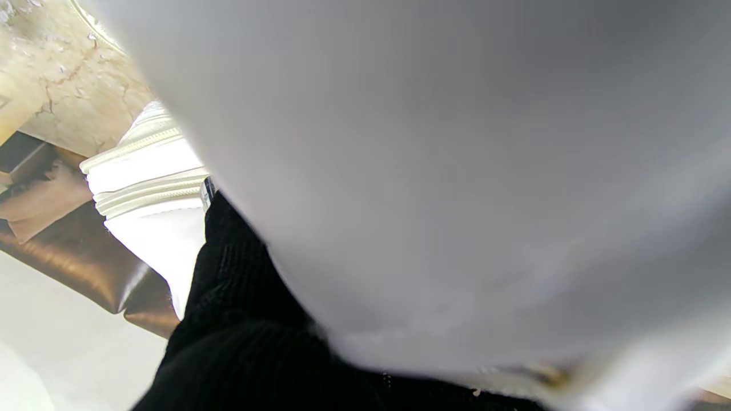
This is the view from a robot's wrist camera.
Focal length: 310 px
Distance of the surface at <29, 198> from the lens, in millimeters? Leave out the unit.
598

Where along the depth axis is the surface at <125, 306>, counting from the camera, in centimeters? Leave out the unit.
46.0

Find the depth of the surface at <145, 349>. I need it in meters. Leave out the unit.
0.428

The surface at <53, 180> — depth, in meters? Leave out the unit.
0.618

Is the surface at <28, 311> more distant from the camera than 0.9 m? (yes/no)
No.

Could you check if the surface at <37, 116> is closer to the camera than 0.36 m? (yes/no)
No.

